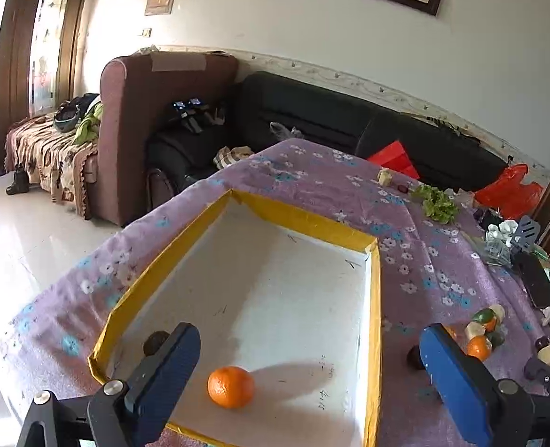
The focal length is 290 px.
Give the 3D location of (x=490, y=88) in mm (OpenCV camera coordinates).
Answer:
(1308, -894, 1297)

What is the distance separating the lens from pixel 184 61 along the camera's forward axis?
1.30m

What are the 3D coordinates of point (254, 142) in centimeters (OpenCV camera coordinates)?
(-12.5, -46.0, 159.6)

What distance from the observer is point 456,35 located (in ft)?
4.07

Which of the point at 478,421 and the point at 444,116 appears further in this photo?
the point at 444,116

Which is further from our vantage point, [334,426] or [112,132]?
[112,132]

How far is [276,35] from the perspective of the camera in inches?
64.98

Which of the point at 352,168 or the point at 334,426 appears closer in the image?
the point at 334,426

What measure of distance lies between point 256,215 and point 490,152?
1783 mm

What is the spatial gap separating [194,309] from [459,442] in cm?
31.0

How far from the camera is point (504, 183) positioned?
3.392 feet

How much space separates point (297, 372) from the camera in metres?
0.24

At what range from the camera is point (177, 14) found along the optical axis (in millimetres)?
1761

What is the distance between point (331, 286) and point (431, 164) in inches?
56.34

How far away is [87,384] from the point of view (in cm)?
17.8

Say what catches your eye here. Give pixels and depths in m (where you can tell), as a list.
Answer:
- dark sofa (359, 126): 1.512 m
- dark round fruit (154, 342)
- yellow-rimmed white tray (376, 304): 0.290 m

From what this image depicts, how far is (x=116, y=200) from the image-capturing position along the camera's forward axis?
53.53 inches

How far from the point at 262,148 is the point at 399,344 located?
141.9 centimetres
